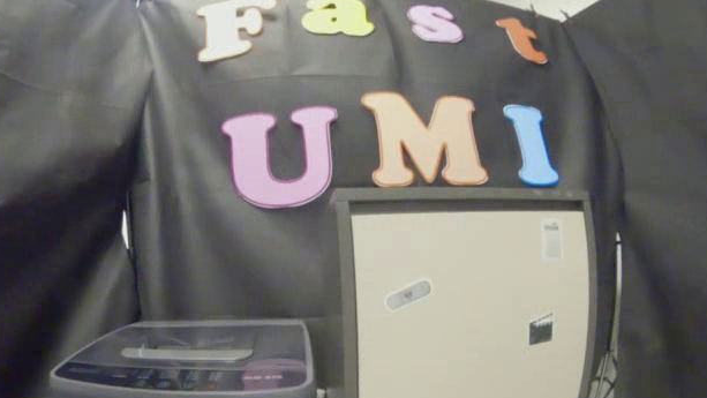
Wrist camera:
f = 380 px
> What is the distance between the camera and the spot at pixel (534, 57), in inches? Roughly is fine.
Close to 45 in.
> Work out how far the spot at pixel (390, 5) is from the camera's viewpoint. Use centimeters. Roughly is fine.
The camera is 115 cm from the spot at pixel (390, 5).
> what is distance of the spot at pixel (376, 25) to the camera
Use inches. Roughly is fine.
I'd say 43 in.
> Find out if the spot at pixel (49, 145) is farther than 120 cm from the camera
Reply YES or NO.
NO
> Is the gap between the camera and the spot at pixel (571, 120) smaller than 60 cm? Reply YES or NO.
NO
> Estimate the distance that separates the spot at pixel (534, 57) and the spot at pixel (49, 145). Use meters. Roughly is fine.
Around 1.43 m.
